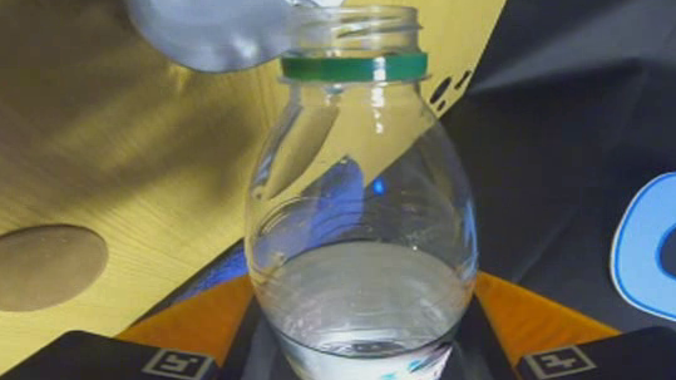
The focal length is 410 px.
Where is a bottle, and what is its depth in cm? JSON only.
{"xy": [358, 212], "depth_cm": 9.6}
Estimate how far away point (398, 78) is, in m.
0.09
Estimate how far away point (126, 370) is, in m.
0.07
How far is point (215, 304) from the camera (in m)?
0.12
